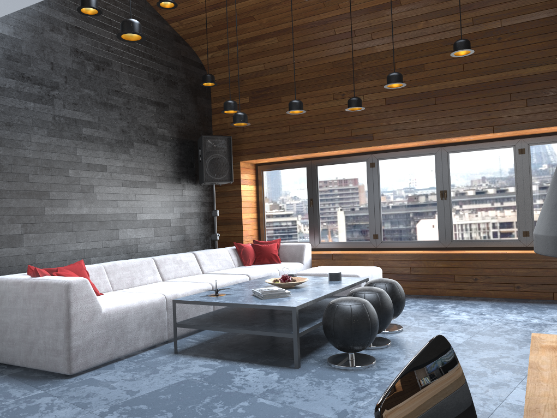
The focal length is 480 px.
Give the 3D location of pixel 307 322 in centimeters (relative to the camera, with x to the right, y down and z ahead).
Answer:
(22, 88, 373)

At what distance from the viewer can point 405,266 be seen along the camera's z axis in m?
6.26

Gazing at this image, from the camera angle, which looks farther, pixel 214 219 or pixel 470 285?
pixel 214 219

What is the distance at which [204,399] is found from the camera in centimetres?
286

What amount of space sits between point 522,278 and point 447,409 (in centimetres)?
547

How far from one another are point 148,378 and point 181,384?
30 centimetres

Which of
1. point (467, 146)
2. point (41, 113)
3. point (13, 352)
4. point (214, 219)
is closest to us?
point (13, 352)

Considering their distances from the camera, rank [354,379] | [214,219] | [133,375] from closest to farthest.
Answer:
[354,379] → [133,375] → [214,219]

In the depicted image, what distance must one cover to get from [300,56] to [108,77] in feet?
8.72

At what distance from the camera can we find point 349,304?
11.0 ft

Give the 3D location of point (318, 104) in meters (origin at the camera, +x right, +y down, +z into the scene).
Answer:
(0.57, -1.48, 6.84)

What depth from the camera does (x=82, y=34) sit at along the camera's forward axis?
5.60 m

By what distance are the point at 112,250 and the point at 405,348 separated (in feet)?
12.1

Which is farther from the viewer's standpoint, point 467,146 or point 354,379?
point 467,146

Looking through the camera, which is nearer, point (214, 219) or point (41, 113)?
point (41, 113)

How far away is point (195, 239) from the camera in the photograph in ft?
23.8

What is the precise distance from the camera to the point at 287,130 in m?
7.09

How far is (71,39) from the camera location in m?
5.47

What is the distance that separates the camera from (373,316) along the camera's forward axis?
3.37 m

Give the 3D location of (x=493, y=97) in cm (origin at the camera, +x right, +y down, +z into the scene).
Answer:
(256, -133, 575)

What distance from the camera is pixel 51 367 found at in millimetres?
3444

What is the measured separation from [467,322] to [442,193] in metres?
2.32

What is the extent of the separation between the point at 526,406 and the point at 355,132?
597 cm
